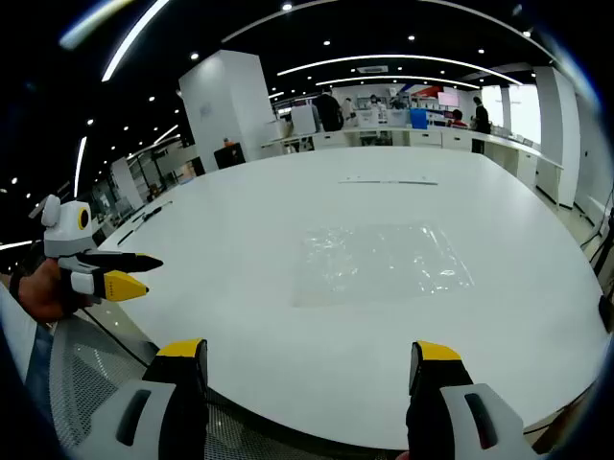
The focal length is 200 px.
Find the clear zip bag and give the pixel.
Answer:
(382, 261)

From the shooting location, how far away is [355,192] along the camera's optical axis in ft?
1.65

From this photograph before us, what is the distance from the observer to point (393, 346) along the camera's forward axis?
17.5cm

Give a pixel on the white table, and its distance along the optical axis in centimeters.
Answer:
(240, 240), 41.3 centimeters

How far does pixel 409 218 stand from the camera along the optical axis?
360 millimetres

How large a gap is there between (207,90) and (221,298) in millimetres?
2739

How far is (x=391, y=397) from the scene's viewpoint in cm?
13.2

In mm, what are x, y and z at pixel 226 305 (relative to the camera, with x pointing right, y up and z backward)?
(-115, -88, -268)

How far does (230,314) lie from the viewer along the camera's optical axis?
0.25 meters

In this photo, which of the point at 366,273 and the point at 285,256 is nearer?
the point at 366,273

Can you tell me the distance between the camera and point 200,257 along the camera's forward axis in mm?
391

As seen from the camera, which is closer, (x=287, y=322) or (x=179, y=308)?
(x=287, y=322)

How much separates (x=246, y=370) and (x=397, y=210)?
39.0 centimetres

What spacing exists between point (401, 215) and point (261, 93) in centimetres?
287.3

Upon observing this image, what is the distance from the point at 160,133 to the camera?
3.54 metres

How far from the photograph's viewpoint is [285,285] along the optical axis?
282 mm

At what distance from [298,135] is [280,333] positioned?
2.40 meters

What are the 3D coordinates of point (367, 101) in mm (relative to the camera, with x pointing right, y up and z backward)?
(1675, 3938, -4379)

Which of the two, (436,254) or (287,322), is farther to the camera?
(436,254)
